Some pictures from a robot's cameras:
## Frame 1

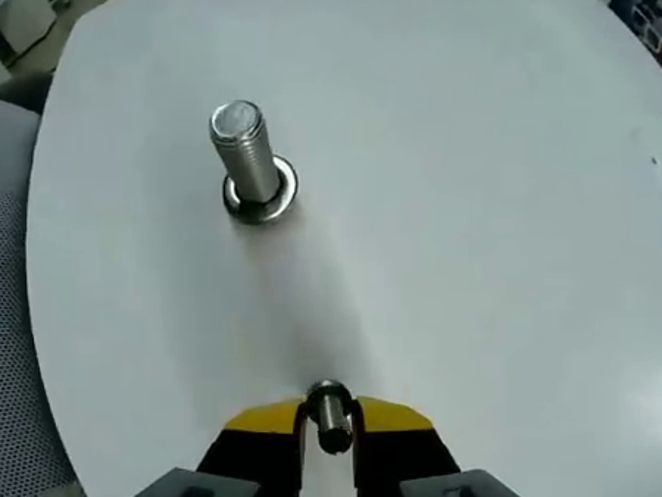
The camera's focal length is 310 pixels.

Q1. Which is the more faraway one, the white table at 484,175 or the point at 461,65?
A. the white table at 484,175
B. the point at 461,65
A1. B. the point at 461,65

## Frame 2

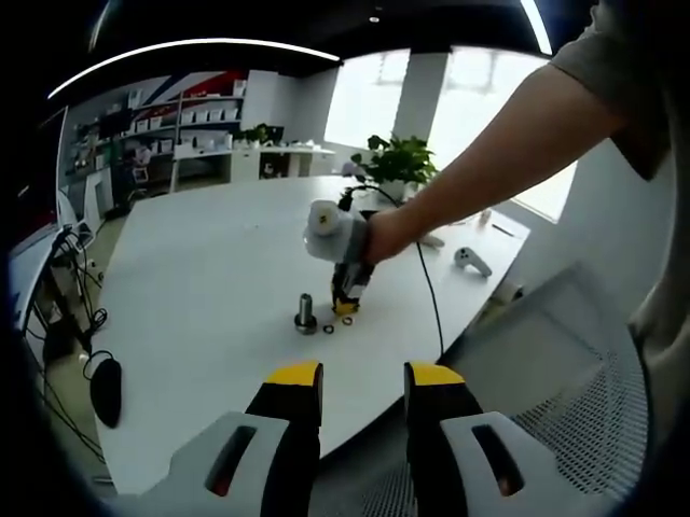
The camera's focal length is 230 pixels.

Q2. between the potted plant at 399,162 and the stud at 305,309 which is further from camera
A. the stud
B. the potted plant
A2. B. the potted plant

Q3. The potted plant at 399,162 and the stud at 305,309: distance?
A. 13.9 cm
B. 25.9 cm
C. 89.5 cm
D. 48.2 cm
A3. C. 89.5 cm

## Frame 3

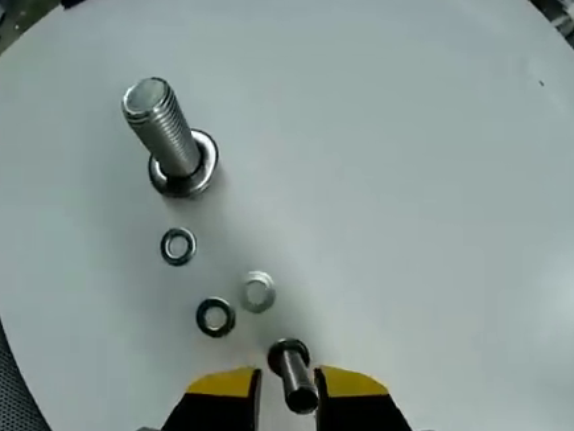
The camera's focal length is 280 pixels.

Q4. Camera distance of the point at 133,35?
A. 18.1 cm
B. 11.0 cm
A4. A. 18.1 cm

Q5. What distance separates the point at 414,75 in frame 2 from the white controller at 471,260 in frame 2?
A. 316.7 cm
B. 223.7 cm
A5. A. 316.7 cm

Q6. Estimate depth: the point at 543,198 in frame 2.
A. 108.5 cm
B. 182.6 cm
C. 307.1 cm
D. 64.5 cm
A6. B. 182.6 cm

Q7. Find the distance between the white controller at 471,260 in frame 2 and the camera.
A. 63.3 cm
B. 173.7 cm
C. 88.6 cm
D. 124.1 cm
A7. A. 63.3 cm

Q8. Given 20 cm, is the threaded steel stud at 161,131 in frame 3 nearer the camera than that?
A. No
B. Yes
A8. B. Yes

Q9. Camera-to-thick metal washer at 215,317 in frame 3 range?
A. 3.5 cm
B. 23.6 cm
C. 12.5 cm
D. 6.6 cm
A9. C. 12.5 cm

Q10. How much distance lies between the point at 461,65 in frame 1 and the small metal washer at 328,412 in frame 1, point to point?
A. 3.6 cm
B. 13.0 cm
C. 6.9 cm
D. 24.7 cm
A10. D. 24.7 cm

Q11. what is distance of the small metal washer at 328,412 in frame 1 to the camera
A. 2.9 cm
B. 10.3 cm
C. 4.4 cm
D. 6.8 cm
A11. B. 10.3 cm

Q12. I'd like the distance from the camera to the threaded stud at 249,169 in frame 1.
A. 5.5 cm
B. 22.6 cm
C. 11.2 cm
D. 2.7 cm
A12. C. 11.2 cm

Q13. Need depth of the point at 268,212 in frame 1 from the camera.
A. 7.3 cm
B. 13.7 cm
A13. B. 13.7 cm

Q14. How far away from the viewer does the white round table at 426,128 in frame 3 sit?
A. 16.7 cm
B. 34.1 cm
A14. A. 16.7 cm

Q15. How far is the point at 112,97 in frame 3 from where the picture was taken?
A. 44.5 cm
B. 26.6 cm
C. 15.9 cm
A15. C. 15.9 cm

